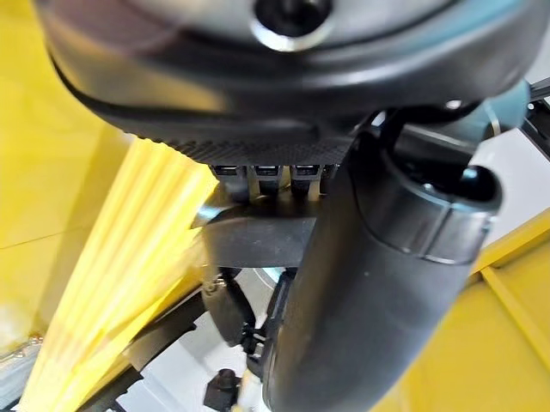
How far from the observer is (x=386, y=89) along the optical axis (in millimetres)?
45

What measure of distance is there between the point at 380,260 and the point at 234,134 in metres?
0.05

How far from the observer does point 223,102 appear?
0.05 metres

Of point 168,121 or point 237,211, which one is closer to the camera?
point 168,121

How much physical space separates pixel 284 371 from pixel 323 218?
6.0 cm

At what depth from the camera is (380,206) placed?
0.208 ft

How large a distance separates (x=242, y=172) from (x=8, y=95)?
8.70 inches

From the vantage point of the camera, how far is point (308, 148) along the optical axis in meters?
0.07

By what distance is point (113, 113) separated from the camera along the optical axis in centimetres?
6.4

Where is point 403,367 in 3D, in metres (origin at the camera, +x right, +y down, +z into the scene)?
(0.033, 0.043, 0.074)

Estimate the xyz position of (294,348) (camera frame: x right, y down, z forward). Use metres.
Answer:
(0.002, 0.047, 0.092)

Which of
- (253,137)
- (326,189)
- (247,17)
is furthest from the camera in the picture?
(326,189)

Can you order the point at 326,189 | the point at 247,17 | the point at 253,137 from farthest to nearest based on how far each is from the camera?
the point at 326,189, the point at 253,137, the point at 247,17

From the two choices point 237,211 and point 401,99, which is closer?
point 401,99

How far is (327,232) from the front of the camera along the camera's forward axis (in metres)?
0.07

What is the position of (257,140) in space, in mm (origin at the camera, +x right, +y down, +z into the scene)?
(-7, -19, 64)

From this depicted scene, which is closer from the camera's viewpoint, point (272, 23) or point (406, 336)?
point (272, 23)

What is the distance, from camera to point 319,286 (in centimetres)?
8.1

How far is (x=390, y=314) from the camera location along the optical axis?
69 mm

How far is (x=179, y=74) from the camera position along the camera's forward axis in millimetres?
51

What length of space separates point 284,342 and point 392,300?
1.93 inches

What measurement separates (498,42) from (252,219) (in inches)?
4.70
